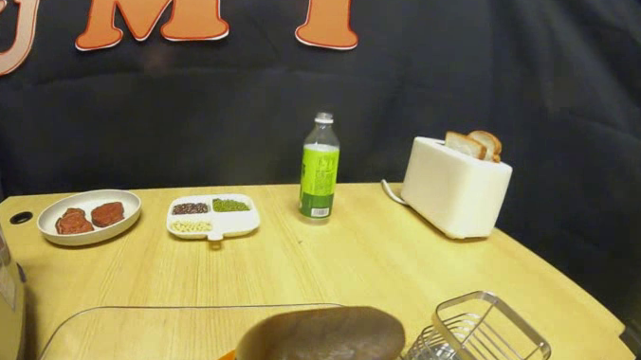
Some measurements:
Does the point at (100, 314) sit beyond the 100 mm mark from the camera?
Yes.
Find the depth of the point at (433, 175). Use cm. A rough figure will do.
~57 cm.
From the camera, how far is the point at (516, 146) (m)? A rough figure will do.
~0.81 m.
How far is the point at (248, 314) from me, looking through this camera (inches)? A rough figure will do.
~12 in.
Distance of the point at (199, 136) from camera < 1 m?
Yes.
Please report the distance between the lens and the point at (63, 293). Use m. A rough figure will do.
~0.26 m.
